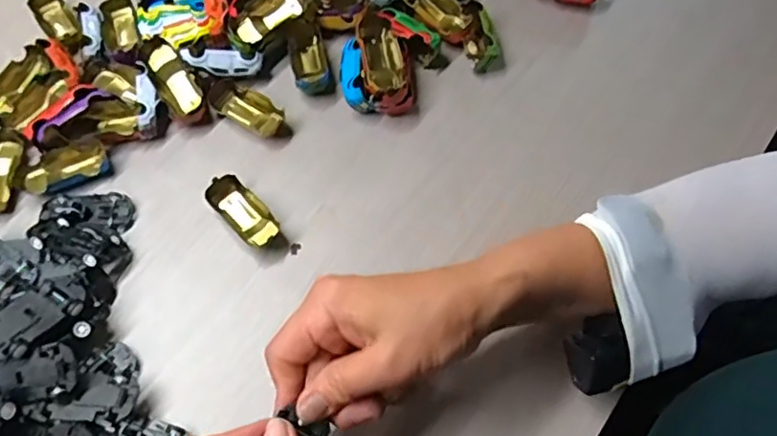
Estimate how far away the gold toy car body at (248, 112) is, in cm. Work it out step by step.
Opposite edges: (209, 88), (290, 131)
Physical size: about 7.3 cm
Size in the image = sqrt((290 - 209)^2 + (131 - 88)^2) = 92 px
Focal length: about 590 px
Depth = focal length * physical size / size in the image = 590 * 7.3 / 92 = 46.8 cm
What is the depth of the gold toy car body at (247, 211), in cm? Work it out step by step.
Opposite edges: (213, 178), (272, 242)
Physical size: about 6.3 cm
Size in the image = sqrt((272 - 213)^2 + (242 - 178)^2) = 87 px
Depth = focal length * physical size / size in the image = 590 * 6.3 / 87 = 42.7 cm
